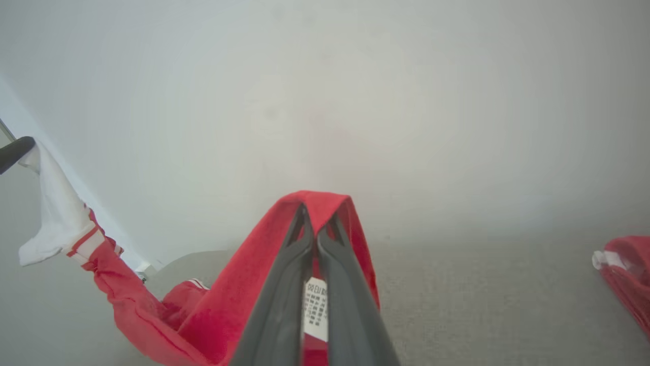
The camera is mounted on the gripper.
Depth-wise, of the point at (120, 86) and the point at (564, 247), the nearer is the point at (564, 247).
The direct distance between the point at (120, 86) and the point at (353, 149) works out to 64 centimeters.
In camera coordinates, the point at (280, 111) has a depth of 52 centimeters.
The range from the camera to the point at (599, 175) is 38 centimeters.
